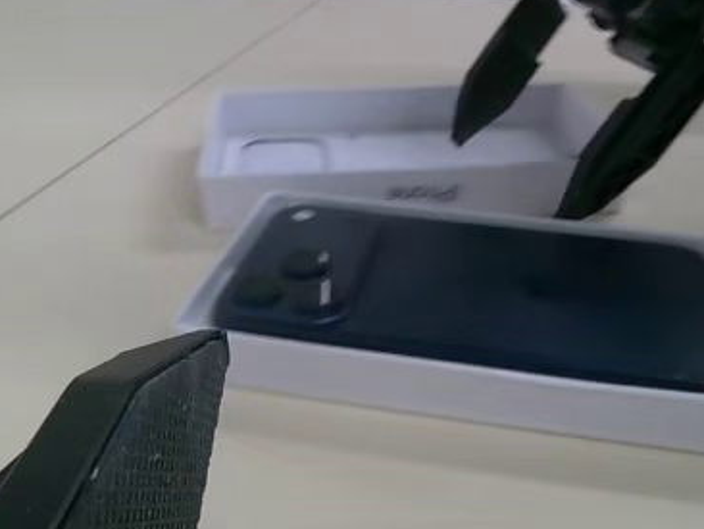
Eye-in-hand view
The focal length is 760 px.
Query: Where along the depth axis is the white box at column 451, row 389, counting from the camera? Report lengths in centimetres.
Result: Around 21.1 centimeters.
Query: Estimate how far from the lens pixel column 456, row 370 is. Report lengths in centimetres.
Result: Around 20.7 centimeters.
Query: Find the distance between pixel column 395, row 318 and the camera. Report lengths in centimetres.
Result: Around 22.4 centimeters.
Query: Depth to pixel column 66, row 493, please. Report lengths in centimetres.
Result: Around 6.3 centimeters.
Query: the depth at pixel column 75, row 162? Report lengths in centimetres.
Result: Around 36.8 centimeters.
